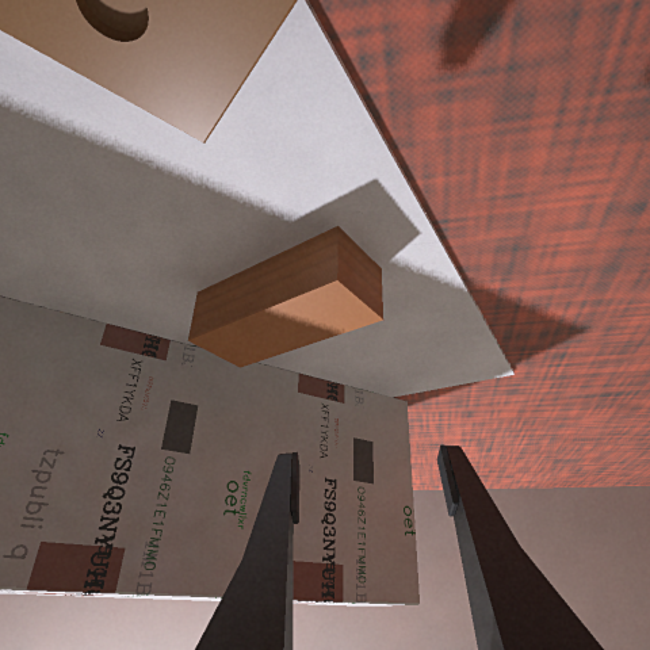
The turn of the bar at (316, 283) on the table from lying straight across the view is 36 deg.
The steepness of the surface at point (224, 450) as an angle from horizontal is 90 deg.
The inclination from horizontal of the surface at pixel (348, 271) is 90 deg.
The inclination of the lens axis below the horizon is 31 deg.
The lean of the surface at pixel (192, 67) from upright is 90 deg.
